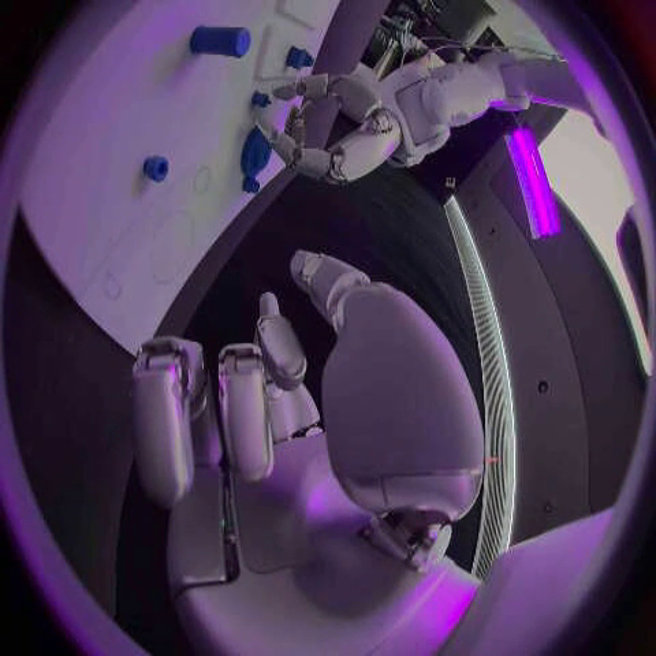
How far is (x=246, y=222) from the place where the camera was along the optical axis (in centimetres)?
30.4

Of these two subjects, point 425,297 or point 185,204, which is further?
point 425,297

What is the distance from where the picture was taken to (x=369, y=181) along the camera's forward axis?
1.447m

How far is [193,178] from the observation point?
12.4 cm

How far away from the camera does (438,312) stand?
111.0 centimetres

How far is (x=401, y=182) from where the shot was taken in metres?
1.848

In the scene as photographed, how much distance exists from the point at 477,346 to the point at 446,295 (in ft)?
1.478

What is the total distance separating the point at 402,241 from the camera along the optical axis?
1.246 metres

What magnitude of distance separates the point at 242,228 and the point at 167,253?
0.618 ft

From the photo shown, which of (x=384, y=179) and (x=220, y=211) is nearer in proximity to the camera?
(x=220, y=211)

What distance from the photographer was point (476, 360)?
1146 mm

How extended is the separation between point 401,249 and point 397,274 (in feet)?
0.802

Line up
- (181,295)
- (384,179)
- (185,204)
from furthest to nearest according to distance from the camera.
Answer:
1. (384,179)
2. (181,295)
3. (185,204)

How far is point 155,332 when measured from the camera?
0.510 ft

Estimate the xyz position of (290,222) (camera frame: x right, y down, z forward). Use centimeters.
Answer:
(-15.4, -42.0, 85.3)

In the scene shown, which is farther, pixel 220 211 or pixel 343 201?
pixel 343 201

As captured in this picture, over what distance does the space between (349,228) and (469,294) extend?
4.435 feet

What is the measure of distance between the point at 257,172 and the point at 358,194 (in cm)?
126.4

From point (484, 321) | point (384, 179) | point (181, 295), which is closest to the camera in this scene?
point (181, 295)

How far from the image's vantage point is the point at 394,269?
106.2cm

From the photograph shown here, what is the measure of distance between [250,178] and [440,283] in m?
1.495

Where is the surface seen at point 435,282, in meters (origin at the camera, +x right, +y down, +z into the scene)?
(0.866, -0.283, 1.249)

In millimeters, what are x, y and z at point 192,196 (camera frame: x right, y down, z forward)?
(-124, -101, 134)
